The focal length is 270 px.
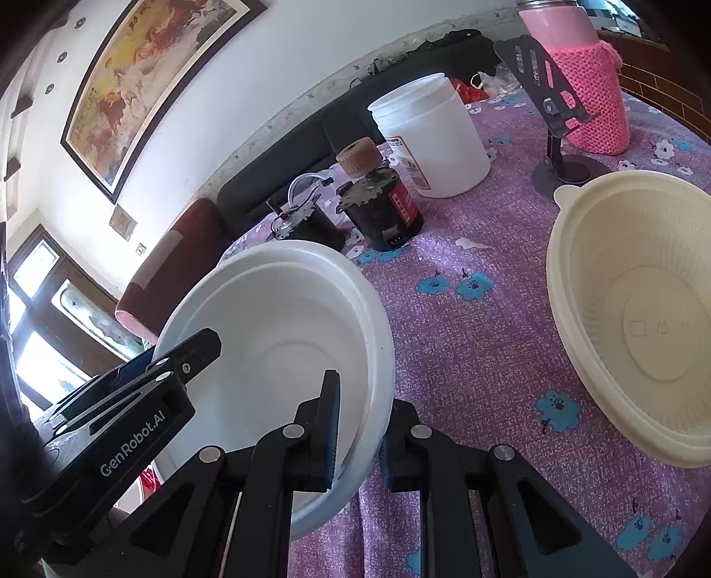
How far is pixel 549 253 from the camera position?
0.301 ft

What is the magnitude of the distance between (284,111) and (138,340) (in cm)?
295.3

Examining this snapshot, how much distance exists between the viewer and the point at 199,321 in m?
0.156

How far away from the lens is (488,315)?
0.143 m

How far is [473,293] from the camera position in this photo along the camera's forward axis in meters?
0.156

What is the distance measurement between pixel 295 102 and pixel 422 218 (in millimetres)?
1444

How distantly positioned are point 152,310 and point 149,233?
125.2cm

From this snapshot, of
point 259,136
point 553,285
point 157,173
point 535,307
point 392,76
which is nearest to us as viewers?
point 553,285

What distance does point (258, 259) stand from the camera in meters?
0.150

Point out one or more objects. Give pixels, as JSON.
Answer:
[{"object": "cream plastic bowl", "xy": [640, 311]}]

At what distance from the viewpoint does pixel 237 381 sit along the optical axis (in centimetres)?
16.2

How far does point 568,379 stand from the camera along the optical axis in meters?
0.097

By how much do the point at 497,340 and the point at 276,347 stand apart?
13.0cm

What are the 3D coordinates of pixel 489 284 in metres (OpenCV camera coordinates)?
(0.084, -0.014, 0.151)

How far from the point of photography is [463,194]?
0.729 ft

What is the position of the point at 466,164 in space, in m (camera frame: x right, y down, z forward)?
(0.102, -0.126, 0.203)

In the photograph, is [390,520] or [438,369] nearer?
[390,520]

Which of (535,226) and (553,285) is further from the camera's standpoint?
(535,226)
